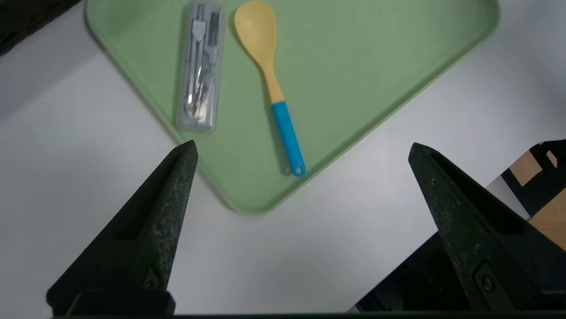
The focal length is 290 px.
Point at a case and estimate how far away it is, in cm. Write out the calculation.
Position in the image: (200, 71)
Endpoints: (182, 64), (219, 67)
Size in the image = √((219 − 182)² + (67 − 64)²) = 37 px
Actual size ≈ 3.6 cm
Distance = focal length × actual size / size in the image = 290 × 3.6 / 37 = 28.2 cm
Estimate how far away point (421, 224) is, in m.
0.321
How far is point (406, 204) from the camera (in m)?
0.318
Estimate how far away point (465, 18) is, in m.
0.330
